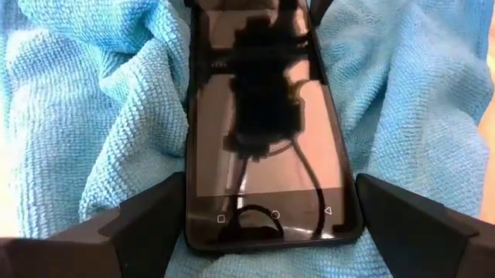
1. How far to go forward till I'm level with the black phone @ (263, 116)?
I'd say 1.5 cm.
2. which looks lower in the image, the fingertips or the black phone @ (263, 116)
The fingertips are lower in the image.
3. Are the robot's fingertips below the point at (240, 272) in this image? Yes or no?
No.
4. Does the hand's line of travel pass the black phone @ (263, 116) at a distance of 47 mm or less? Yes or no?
Yes.
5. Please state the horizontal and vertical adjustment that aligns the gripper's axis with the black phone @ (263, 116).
It's 0.4 cm to the left and 2.7 cm up.
